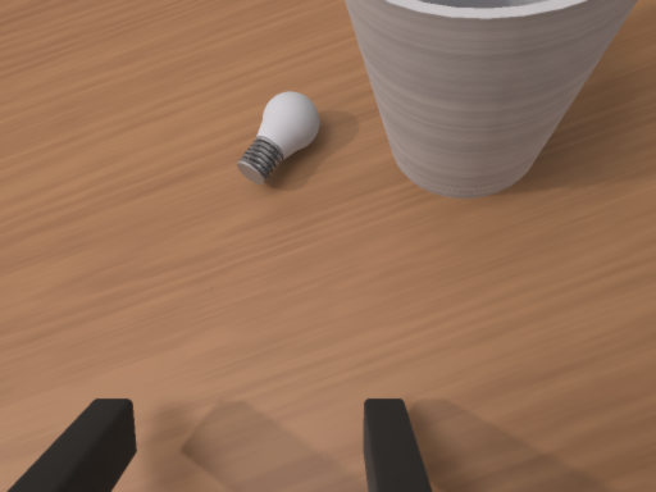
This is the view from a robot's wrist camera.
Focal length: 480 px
> What's the camera's distance to the bulb located at (279, 135)? (Unit: cm) Round it. Just the number.
19
> The cup located at (478, 81) from the bulb located at (279, 135), distance? (Unit: cm) Round it. Just the number.
9
> What's the camera depth reading for the cup located at (478, 81)? (Unit: cm) Round it. Just the number.
12
> Work out how far the surface at (482, 320) is from the camera's viewpoint. (Unit: cm) Round it. Just the number.
16
> Could you tell me how far apart the surface at (482, 320) and the surface at (506, 402) really are? (Unit: cm) Round it. Just the number.
3
> Give the 3D distance separating the surface at (215, 270) and the surface at (28, 286). (Unit: cm) Round it. Just the number.
8
